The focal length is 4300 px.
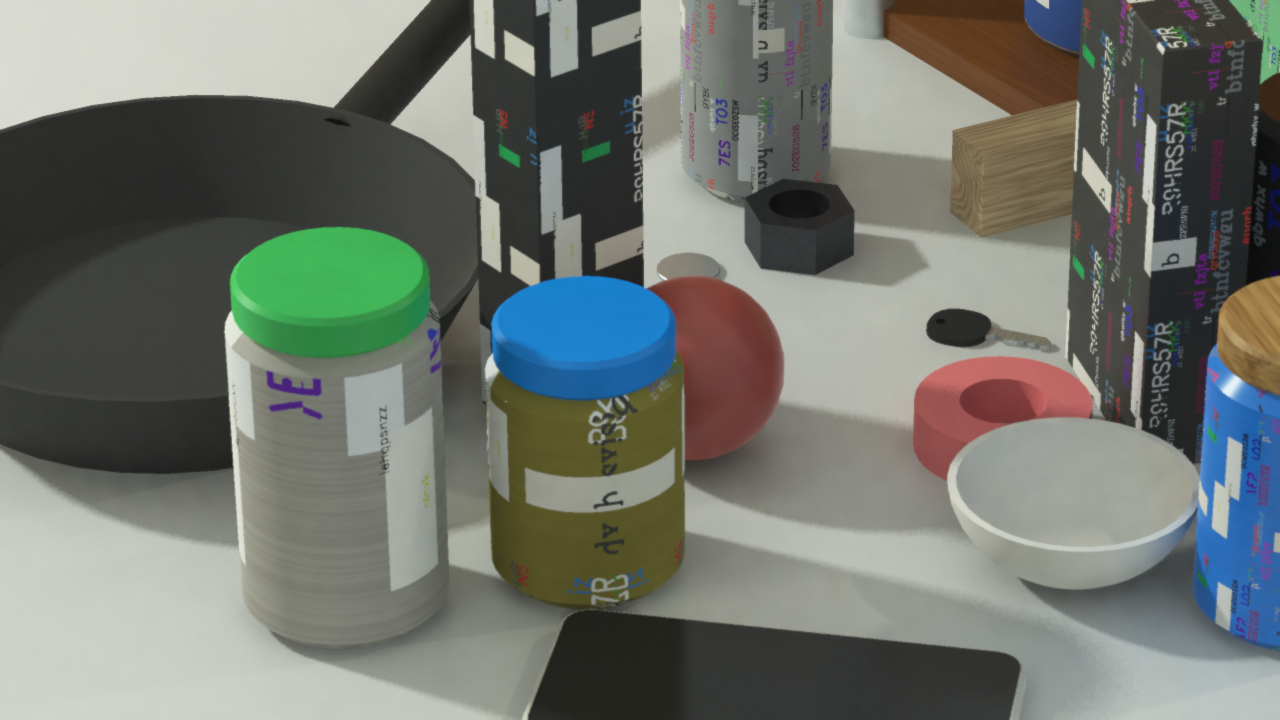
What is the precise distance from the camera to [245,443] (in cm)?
143.2

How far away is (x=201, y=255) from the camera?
1695 millimetres

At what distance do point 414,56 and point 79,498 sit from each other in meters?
0.281

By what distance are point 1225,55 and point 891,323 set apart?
0.730 feet

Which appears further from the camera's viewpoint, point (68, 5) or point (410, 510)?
point (68, 5)

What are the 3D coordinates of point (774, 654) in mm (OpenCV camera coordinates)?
(45, 99, 1443)

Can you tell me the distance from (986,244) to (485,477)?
0.259 metres

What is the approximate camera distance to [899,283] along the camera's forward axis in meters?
1.678

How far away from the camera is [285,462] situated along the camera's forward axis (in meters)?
1.422

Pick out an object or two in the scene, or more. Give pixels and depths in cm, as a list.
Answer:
- coin (687, 266): 168.7 cm
- box (1159, 204): 150.1 cm

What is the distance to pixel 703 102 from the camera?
1718 mm

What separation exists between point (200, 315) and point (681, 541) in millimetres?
258

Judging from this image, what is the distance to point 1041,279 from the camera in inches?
66.14

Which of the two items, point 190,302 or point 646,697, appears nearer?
point 646,697

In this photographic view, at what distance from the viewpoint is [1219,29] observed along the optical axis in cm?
148.4

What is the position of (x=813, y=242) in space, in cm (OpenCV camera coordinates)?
(6.8, -4.6, 167.7)

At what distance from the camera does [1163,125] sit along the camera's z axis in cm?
148.5

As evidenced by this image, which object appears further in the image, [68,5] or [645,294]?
[68,5]
